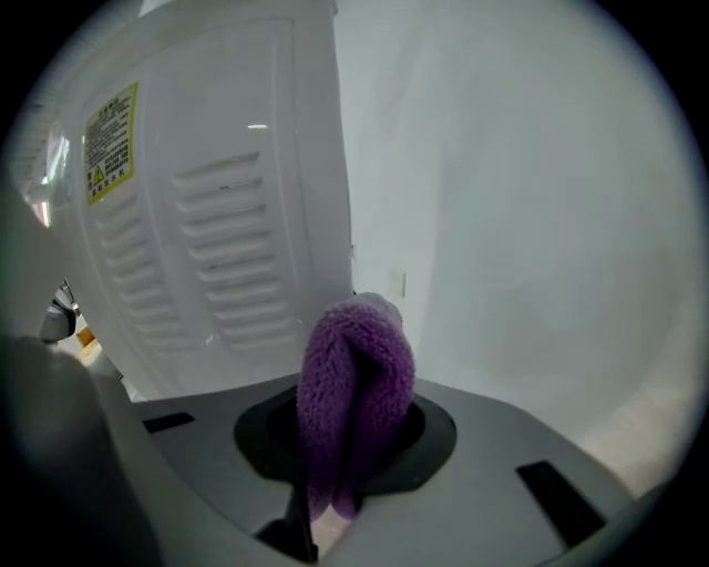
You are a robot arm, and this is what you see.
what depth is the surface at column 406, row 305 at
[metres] 0.524
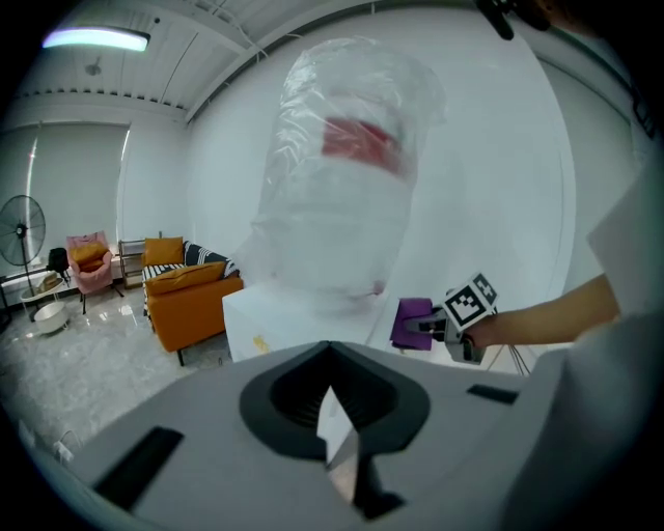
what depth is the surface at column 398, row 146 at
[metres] 0.175
